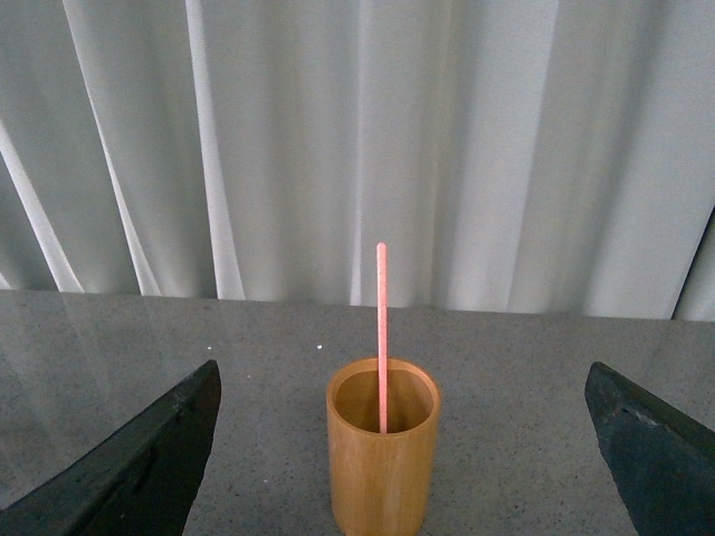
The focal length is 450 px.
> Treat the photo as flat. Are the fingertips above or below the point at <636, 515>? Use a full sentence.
The fingertips appear above the point at <636, 515> in the photo.
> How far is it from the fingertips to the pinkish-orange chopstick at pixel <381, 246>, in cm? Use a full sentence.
The pinkish-orange chopstick at pixel <381, 246> sits 24.9 centimeters from the gripper's fingertips.
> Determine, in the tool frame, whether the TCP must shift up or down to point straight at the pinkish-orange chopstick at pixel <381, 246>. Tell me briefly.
Go down.
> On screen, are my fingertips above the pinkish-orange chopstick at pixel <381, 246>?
No.
